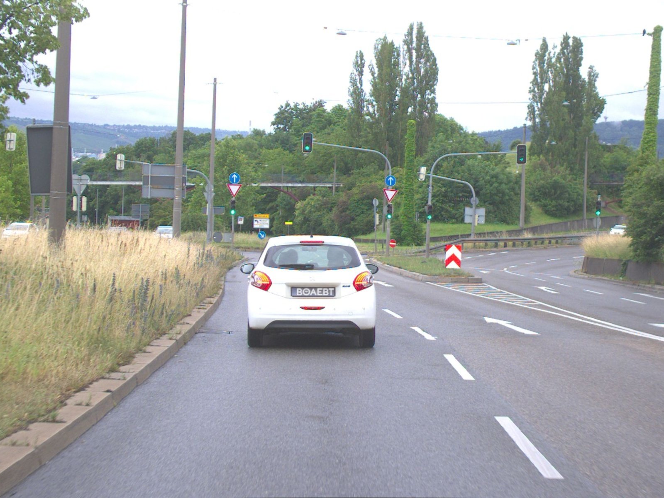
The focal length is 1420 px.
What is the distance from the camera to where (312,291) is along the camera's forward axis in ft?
57.3

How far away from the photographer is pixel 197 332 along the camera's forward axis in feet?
64.0

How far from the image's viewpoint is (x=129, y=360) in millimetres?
14448

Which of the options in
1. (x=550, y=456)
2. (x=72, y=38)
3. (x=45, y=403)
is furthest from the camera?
(x=72, y=38)

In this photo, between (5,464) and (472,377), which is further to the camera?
(472,377)

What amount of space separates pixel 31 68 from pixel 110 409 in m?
15.9

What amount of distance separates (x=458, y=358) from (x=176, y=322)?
4.05 m

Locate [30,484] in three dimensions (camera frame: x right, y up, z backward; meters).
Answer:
(-1.77, -1.37, -8.36)

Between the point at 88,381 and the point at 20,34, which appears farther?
the point at 20,34

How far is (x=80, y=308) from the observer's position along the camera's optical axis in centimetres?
1717

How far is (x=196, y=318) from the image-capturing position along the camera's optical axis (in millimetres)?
22391

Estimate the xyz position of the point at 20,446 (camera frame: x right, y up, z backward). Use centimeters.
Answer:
(-194, -122, -892)

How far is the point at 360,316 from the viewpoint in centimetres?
1744

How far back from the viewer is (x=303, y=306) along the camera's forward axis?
1742 centimetres

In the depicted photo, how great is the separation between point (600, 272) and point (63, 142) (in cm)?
4162

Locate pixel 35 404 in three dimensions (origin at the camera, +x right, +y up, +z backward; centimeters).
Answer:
(-227, -119, -1092)

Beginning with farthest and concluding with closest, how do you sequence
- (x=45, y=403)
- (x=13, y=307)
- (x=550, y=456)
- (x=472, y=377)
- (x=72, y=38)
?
(x=72, y=38) → (x=13, y=307) → (x=472, y=377) → (x=45, y=403) → (x=550, y=456)

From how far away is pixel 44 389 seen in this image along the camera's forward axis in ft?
39.0

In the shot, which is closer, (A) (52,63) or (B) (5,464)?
(B) (5,464)

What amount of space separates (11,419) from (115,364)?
359 cm

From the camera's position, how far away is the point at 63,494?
26.7 ft

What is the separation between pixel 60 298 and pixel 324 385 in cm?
537

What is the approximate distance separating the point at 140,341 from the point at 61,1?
1227 centimetres
